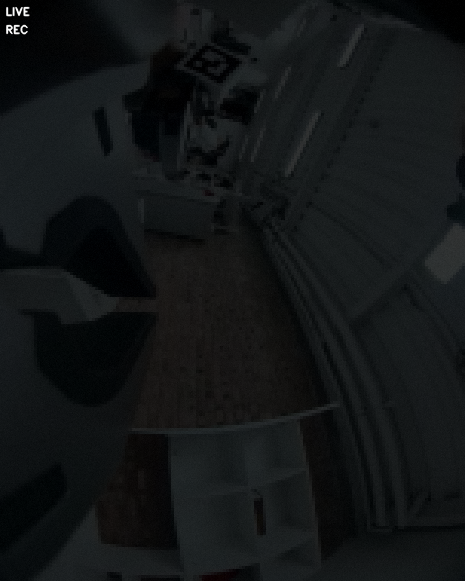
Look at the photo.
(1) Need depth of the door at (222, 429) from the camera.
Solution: 36 cm
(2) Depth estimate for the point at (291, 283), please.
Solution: 185 cm
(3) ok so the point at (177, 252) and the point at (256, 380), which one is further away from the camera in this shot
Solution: the point at (177, 252)
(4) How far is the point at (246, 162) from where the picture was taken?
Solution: 451 cm
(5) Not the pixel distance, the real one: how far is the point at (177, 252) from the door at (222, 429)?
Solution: 186 cm
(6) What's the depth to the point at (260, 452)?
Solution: 67 cm
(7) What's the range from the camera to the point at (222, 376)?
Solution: 103 cm
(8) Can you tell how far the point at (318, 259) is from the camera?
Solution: 202 cm
